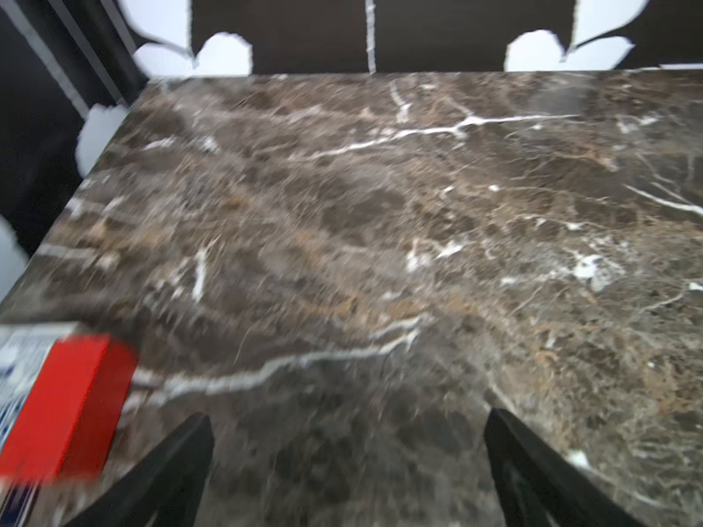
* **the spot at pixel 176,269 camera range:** 8.1 inches
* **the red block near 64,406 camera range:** 5.4 inches
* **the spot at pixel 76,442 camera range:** 5.3 inches
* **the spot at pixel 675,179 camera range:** 9.6 inches
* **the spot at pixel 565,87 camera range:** 12.4 inches
